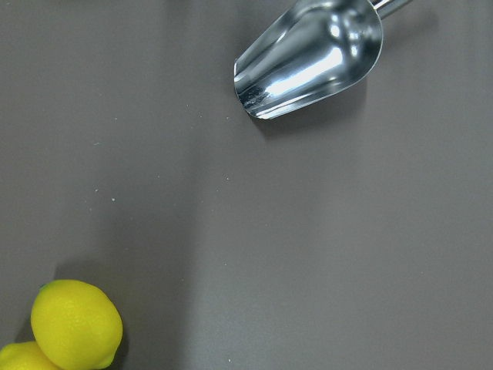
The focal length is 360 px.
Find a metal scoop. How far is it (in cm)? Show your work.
Pixel: (311, 57)
Endpoints: (234, 82), (381, 19)
Size in pixels = √((381 - 234)² + (82 - 19)²) = 160 px
Physical size ≈ 14.9 cm
Depth = focal length · physical size / size in pixels = 360 · 14.9 / 160 = 33.5 cm
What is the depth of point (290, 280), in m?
0.36
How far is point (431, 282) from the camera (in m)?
0.36
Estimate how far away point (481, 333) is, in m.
0.36
